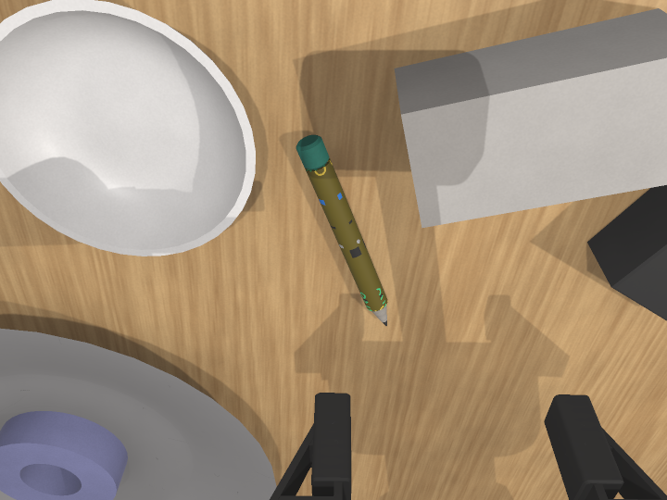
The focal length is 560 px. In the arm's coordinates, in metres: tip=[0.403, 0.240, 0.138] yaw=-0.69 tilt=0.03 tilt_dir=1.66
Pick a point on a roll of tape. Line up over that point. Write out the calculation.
Roll of tape: at (64, 450)
Going straight down, the gripper lands at: (416, 197)
Gap right in the image: about -0.165 m
Gap up in the image: about -0.139 m
Image right, in the arm's axes = (cos(yaw), sin(yaw)) = (cos(-0.69), sin(-0.69)) = (0.771, -0.637)
Image up, in the arm's axes = (-sin(yaw), cos(yaw)) = (0.637, 0.771)
Move = gap right * image right + gap up * image up = -0.165 * (0.771, -0.637) + (-0.139) * (0.637, 0.771) = (-0.216, -0.002) m
New position = tip + move = (0.403, 0.240) + (-0.216, -0.002) = (0.187, 0.238) m
Distance to move = sqrt((-0.216)^2 + (-0.002)^2) = 0.216 m
Lined up to begin with (within 0.02 m)? 0.216 >= 0.02, so no
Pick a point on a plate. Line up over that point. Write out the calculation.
Plate: at (141, 415)
Going straight down, the gripper lands at: (416, 197)
Gap right in the image: about -0.131 m
Gap up in the image: about -0.135 m
Image right, in the arm's axes = (cos(yaw), sin(yaw)) = (cos(-0.69), sin(-0.69)) = (0.771, -0.637)
Image up, in the arm's axes = (-sin(yaw), cos(yaw)) = (0.637, 0.771)
Move = gap right * image right + gap up * image up = -0.131 * (0.771, -0.637) + (-0.135) * (0.637, 0.771) = (-0.187, -0.021) m
New position = tip + move = (0.403, 0.240) + (-0.187, -0.021) = (0.216, 0.219) m
Distance to move = sqrt((-0.187)^2 + (-0.021)^2) = 0.188 m
Lined up to begin with (within 0.02 m)? 0.188 >= 0.02, so no
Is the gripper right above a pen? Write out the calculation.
Pen: at (343, 223)
Going straight down, the gripper lands at: (416, 197)
Gap right in the image: about -0.028 m
Gap up in the image: about -0.006 m
Image right, in the arm's axes = (cos(yaw), sin(yaw)) = (cos(-0.69), sin(-0.69)) = (0.771, -0.637)
Image up, in the arm's axes = (-sin(yaw), cos(yaw)) = (0.637, 0.771)
Move = gap right * image right + gap up * image up = -0.028 * (0.771, -0.637) + (-0.006) * (0.637, 0.771) = (-0.025, 0.013) m
New position = tip + move = (0.403, 0.240) + (-0.025, 0.013) = (0.378, 0.253) m
Distance to move = sqrt((-0.025)^2 + 0.013^2) = 0.028 m
Lined up (within 0.02 m)? 0.028 >= 0.02, so no
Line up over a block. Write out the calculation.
Block: at (538, 119)
Going straight down, the gripper lands at: (416, 197)
Gap right in the image: about 0.026 m
Gap up in the image: about 0.047 m
Image right, in the arm's axes = (cos(yaw), sin(yaw)) = (cos(-0.69), sin(-0.69)) = (0.771, -0.637)
Image up, in the arm's axes = (-sin(yaw), cos(yaw)) = (0.637, 0.771)
Move = gap right * image right + gap up * image up = 0.026 * (0.771, -0.637) + 0.047 * (0.637, 0.771) = (0.050, 0.020) m
New position = tip + move = (0.403, 0.240) + (0.050, 0.020) = (0.453, 0.260) m
Distance to move = sqrt(0.050^2 + 0.020^2) = 0.054 m
Lined up to begin with (within 0.02 m)? 0.054 >= 0.02, so no
